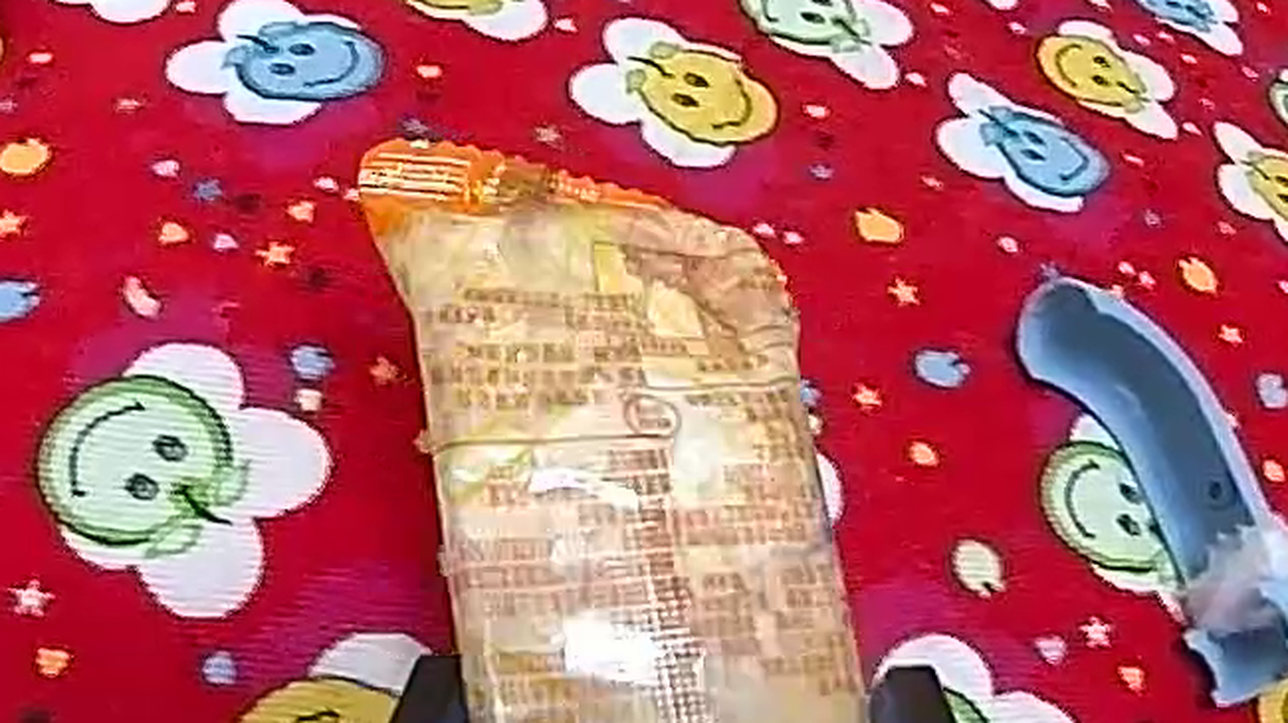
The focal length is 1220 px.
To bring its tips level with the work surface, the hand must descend 1.7cm.
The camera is 13.7cm above the work surface.
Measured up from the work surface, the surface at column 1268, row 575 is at 1.8cm.
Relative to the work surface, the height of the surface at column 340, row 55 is 0.0cm.
